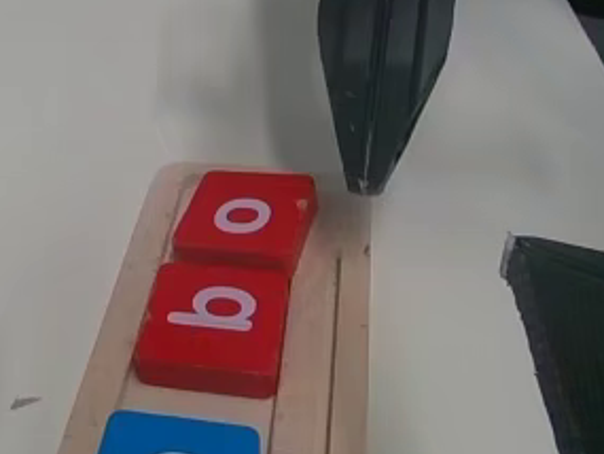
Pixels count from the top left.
(1) Find the depth of the spot at pixel [520, 107].
Solution: 27.0 cm
(2) camera to the spot at pixel [77, 348] distance pls
Solution: 18.7 cm
(3) Checking: how far is the spot at pixel [333, 92] from my camera right now?
Solution: 19.5 cm
(4) Is it the spot at pixel [321, 225] or the spot at pixel [276, 399] that's closer to the camera?
Solution: the spot at pixel [276, 399]
(5) What is the depth value of the spot at pixel [352, 395]?
Solution: 17.2 cm
